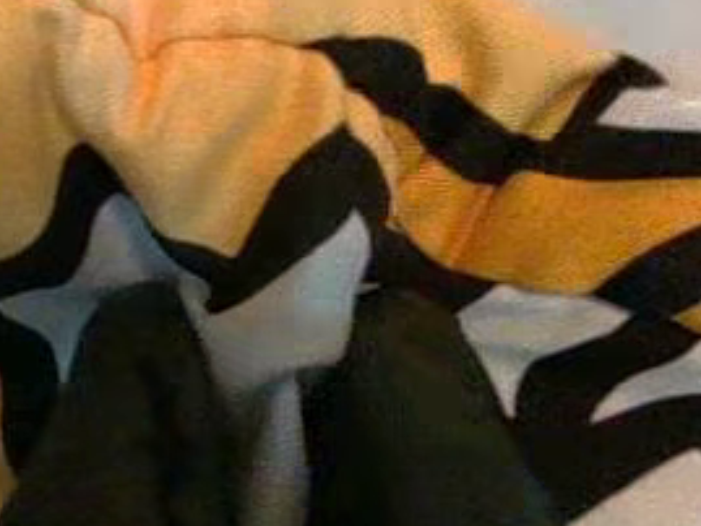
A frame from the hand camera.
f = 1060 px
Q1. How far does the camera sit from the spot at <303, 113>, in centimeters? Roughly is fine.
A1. 8

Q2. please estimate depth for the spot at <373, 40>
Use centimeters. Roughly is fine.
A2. 9

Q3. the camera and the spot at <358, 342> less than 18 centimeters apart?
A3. Yes

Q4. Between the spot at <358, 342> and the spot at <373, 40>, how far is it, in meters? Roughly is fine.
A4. 0.03

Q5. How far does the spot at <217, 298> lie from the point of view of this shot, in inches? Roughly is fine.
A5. 3

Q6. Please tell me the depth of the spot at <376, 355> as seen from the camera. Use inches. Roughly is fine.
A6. 3

